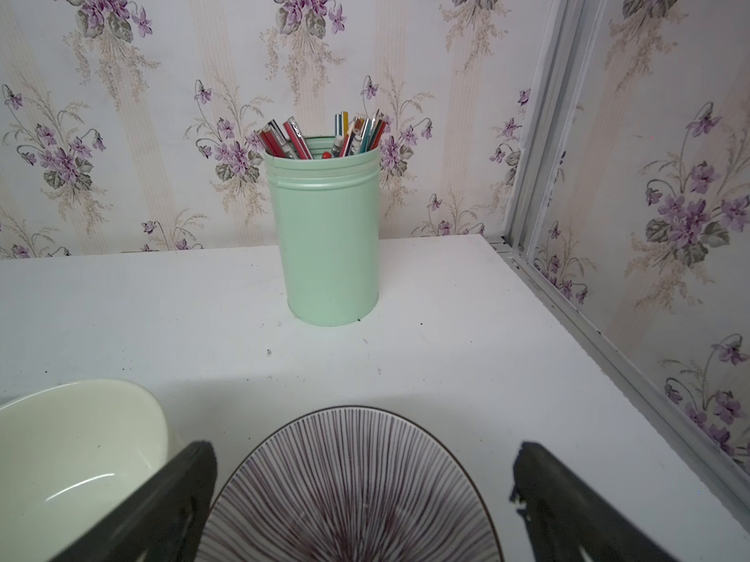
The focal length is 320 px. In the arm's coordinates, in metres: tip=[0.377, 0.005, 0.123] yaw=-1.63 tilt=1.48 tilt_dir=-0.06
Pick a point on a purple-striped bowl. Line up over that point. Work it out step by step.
Purple-striped bowl: pixel (344, 486)
Going straight down, the gripper lands: below the picture
Error right in the picture ~ -0.009 m
Error up in the picture ~ 0.033 m
Picture right, in the arm's axes = (cos(yaw), sin(yaw)) = (cos(-1.63), sin(-1.63)) = (-0.059, -0.998)
Picture up, in the arm's axes = (-sin(yaw), cos(yaw)) = (0.998, -0.059)
Move = error right * picture right + error up * picture up = -0.009 * (-0.059, -0.998) + 0.033 * (0.998, -0.059) = (0.033, 0.007) m
New position = tip + move = (0.377, 0.005) + (0.033, 0.007) = (0.410, 0.012) m
Length of the move = sqrt(0.033**2 + 0.007**2) = 0.034 m
Lined up to begin with (within 0.02 m)? 0.034 >= 0.02, so no
